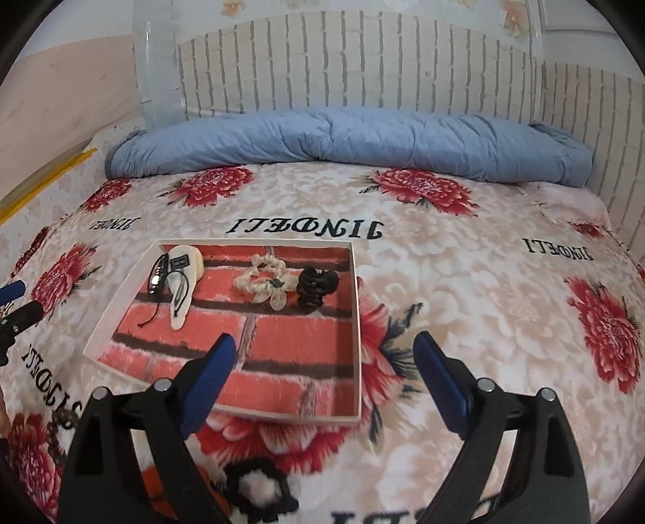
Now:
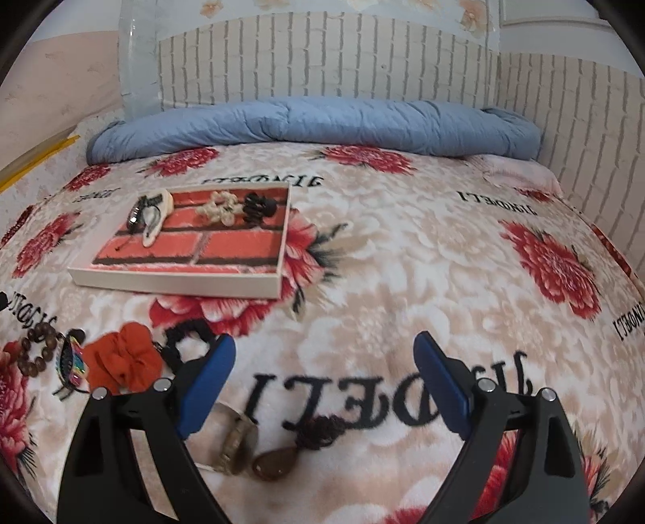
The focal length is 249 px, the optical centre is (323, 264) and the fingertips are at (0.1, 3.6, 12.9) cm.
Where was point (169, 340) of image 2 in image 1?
[229, 479]
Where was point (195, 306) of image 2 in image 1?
[252, 431]
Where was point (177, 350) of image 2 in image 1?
[239, 486]
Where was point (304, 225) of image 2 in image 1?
[373, 308]
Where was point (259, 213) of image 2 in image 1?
[317, 292]
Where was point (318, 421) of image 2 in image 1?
out of view
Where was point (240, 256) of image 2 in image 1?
[300, 362]
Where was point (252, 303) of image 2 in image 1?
[321, 431]
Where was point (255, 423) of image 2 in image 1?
out of view
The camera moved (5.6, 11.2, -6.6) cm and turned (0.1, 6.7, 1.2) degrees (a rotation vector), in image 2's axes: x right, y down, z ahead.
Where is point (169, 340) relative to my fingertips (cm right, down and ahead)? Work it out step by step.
Match in image 1: (229, 479)
Lens distortion: too large to triangulate
Estimated depth ≈ 19.1 cm
Right of the camera ≈ -14.4 cm
Down from the camera ≈ 7.1 cm
From the fingertips = (right, down, depth) - fingertips = (-14.4, 7.1, 19.1) - (0.1, 3.6, 12.9) = (-14.5, 3.5, 6.2) cm
Between the fingers? no
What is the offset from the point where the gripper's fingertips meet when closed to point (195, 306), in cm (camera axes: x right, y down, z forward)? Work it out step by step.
Match in image 1: (252, 431)
Lens distortion: too large to triangulate
Estimated depth ≈ 24.3 cm
Right of the camera ≈ -14.0 cm
Down from the camera ≈ 4.6 cm
From the fingertips = (right, down, depth) - fingertips = (-14.0, 4.6, 24.3) - (0.1, 3.6, 12.9) = (-14.1, 1.0, 11.4) cm
Between the fingers? no
